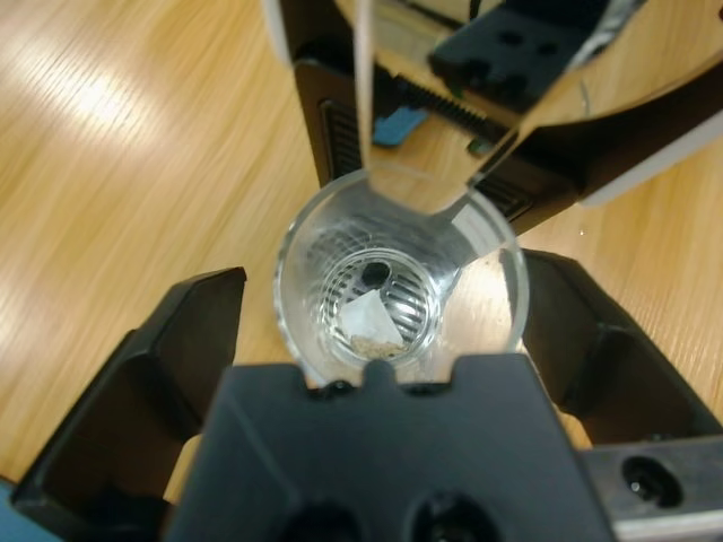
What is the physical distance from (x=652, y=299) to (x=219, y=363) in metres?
0.261

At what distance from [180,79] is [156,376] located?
223mm

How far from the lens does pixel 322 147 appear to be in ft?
0.400

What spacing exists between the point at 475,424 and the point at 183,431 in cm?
7.4

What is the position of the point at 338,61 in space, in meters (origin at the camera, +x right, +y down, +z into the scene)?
(-0.008, -0.059, 0.086)

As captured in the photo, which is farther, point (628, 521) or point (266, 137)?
point (266, 137)

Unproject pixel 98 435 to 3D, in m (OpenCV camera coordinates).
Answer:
(-0.050, 0.026, 0.061)

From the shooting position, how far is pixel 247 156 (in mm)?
210

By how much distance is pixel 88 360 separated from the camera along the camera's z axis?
0.597ft

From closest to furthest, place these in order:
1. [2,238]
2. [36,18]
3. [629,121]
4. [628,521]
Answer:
[628,521], [629,121], [2,238], [36,18]

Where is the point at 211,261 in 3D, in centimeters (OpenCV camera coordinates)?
(-9.2, -1.8, 19.7)

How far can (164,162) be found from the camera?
0.204m

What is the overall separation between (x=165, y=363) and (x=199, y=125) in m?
0.192

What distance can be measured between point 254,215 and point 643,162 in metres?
0.185

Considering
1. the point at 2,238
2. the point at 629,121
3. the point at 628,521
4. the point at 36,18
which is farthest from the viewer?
the point at 36,18

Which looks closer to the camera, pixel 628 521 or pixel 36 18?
pixel 628 521

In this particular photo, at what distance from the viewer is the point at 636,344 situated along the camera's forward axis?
0.229 feet

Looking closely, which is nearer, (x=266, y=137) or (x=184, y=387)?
(x=184, y=387)

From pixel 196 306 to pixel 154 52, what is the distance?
8.90 inches

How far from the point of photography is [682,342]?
0.216 meters

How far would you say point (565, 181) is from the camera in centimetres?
8.7

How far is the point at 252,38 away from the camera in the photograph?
22.4 cm

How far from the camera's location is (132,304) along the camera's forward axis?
18.9cm
